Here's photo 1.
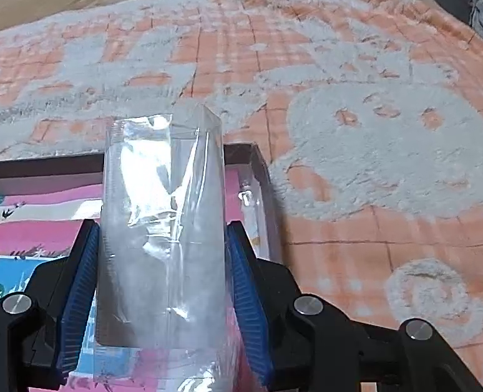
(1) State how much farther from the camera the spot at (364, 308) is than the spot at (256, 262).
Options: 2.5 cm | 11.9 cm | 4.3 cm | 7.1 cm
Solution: 11.9 cm
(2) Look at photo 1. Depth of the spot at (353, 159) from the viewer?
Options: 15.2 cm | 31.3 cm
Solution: 31.3 cm
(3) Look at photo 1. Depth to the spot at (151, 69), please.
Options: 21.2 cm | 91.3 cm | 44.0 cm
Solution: 44.0 cm
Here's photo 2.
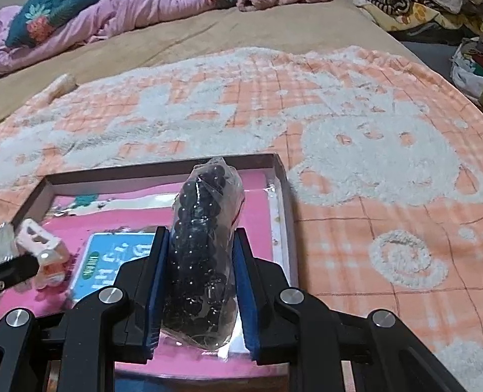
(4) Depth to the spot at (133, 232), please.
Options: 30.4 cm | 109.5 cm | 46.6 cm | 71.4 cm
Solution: 30.4 cm
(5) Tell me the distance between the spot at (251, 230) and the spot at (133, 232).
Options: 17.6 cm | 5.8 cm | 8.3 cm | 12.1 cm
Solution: 12.1 cm
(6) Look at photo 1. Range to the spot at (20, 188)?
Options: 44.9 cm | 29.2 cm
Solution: 29.2 cm
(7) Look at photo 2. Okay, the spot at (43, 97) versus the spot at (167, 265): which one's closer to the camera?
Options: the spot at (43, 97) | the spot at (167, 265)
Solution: the spot at (167, 265)
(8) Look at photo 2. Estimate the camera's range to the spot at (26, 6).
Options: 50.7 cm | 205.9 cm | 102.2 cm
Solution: 102.2 cm
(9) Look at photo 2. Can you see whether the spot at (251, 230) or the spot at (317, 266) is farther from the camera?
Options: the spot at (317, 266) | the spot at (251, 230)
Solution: the spot at (251, 230)
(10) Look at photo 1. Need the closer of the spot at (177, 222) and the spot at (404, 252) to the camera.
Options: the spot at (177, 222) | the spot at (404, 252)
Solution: the spot at (177, 222)
